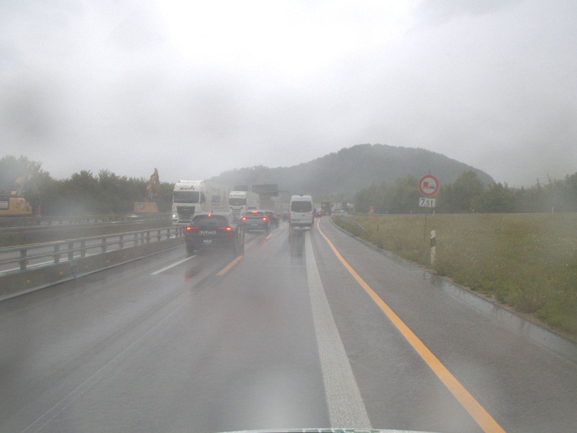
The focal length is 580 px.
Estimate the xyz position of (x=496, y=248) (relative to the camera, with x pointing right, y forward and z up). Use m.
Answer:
(8.81, 24.44, -1.31)

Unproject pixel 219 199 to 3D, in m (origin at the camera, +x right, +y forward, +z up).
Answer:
(-2.29, 19.33, 0.54)

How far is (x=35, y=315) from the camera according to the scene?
35.5 ft

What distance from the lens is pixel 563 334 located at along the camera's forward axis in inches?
318

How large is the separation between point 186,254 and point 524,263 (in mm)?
11326

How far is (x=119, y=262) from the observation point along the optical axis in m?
17.1

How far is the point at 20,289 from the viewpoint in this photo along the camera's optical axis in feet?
35.5

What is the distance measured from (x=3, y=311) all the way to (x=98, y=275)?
493 cm

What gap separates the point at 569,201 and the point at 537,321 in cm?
7289

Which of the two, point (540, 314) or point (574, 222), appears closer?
point (540, 314)

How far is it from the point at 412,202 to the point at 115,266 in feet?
33.6

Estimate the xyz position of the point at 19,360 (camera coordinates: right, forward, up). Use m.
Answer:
(-4.93, 10.83, -2.52)

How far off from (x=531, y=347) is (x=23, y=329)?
856 centimetres

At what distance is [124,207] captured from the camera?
602 inches

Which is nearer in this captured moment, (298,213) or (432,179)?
(432,179)

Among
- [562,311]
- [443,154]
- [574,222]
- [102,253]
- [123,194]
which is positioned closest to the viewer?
[562,311]

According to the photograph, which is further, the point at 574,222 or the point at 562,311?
the point at 574,222

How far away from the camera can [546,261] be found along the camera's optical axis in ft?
62.6

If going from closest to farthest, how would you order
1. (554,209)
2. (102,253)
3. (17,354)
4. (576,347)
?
(576,347), (17,354), (102,253), (554,209)

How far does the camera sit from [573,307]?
29.5 feet

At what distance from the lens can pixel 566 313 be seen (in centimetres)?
879

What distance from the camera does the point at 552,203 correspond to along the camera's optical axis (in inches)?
3020

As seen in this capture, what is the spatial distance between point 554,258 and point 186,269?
12388 millimetres
